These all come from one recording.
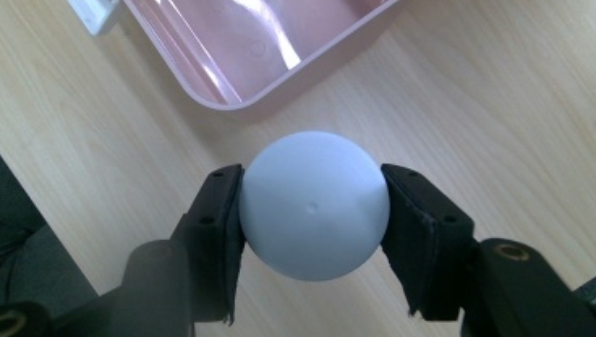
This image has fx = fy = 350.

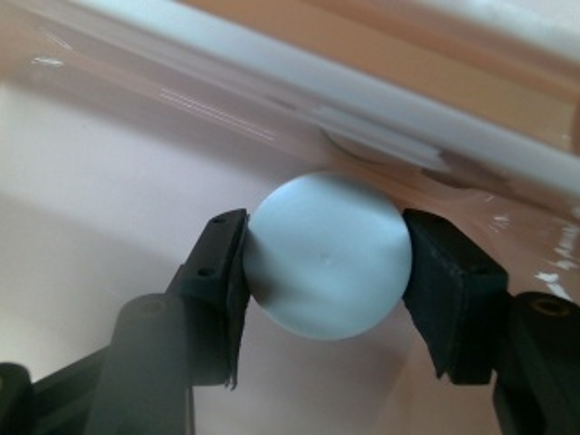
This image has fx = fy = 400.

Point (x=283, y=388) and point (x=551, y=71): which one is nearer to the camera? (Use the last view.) point (x=551, y=71)
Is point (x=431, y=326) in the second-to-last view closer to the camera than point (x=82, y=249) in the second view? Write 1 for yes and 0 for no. 0
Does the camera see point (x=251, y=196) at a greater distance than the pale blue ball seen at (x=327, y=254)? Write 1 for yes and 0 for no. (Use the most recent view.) 1
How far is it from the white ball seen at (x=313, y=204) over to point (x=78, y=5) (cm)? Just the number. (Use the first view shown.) 18.9
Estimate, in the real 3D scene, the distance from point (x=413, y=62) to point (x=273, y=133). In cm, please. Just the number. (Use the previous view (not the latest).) 13.3
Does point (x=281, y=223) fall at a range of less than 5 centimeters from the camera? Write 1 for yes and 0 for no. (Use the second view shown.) 0
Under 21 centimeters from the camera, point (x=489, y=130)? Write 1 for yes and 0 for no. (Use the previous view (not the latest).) 0
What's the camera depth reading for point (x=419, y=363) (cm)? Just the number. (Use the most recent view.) 17.0
